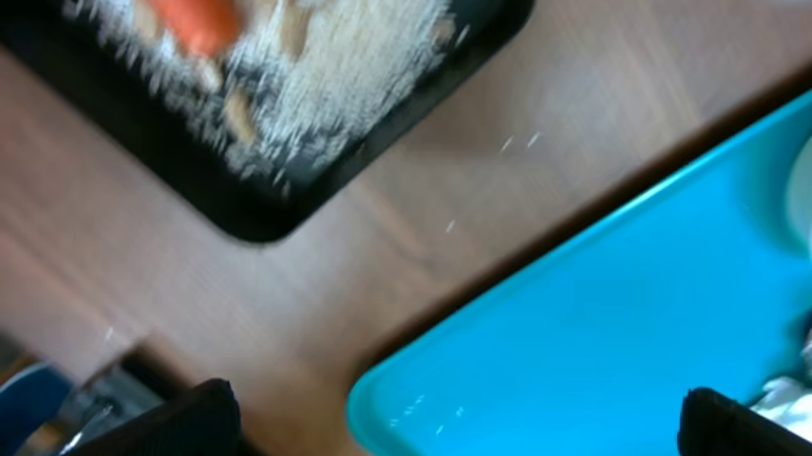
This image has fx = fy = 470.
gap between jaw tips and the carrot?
19.3 cm.

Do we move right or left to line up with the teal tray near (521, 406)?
Right.

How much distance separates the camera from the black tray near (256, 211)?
25.0 cm.

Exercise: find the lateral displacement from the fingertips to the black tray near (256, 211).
Left 11.0 cm.

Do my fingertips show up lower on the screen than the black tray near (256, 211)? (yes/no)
Yes.

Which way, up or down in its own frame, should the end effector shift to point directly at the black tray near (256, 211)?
Down.

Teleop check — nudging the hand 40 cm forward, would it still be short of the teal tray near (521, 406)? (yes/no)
No.

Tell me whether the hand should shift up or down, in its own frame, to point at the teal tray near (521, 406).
Down.

